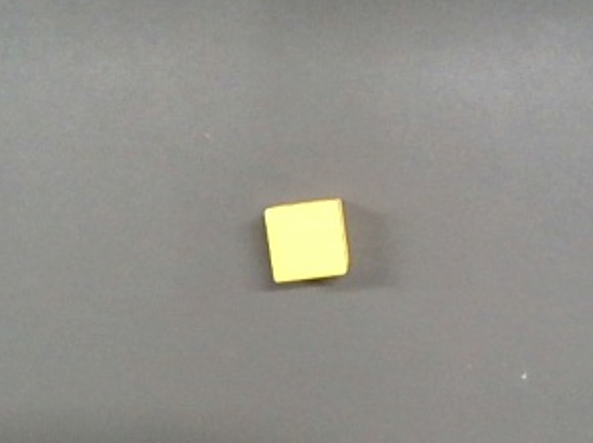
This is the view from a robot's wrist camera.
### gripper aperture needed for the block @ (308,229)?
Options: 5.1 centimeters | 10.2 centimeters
5.1 centimeters

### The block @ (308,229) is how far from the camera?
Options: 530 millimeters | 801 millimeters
530 millimeters

